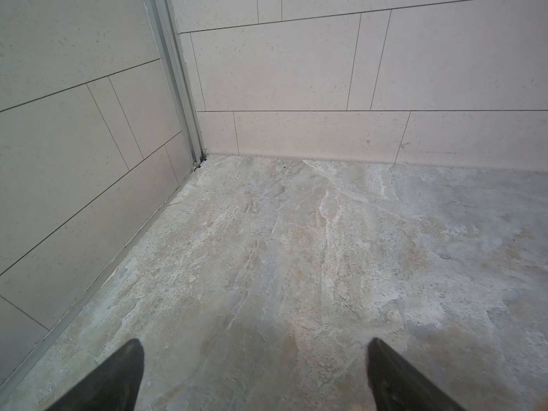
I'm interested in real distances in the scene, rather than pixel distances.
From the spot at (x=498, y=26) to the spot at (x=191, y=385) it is 51.6cm.
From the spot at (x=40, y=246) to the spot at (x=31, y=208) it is 4.2cm.
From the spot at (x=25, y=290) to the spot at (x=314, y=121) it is 46.9cm.
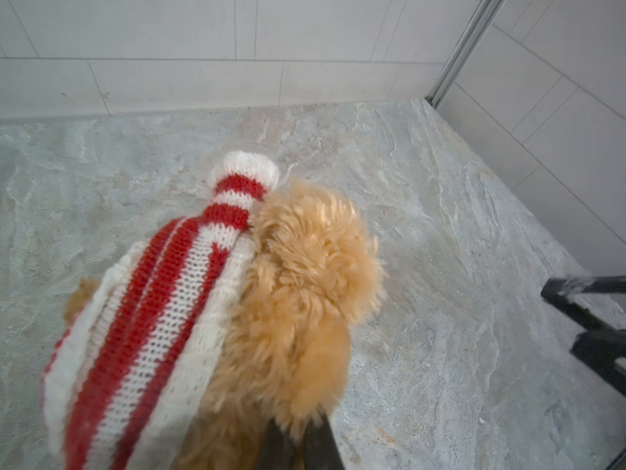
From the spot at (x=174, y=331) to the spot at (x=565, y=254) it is 70.3cm.
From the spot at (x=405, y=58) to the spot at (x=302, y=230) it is 72.6cm.
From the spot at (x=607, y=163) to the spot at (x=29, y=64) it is 98.1cm.
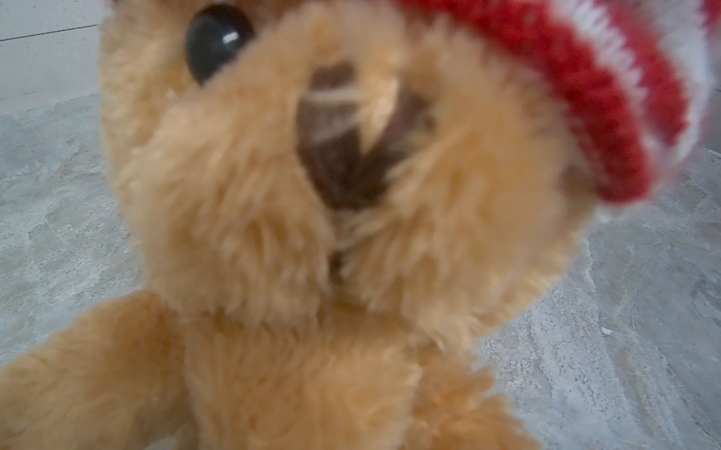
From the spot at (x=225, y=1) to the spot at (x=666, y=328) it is 37.5cm.
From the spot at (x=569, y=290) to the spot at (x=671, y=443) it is 10.7cm.
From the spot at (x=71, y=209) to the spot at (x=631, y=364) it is 47.8cm.
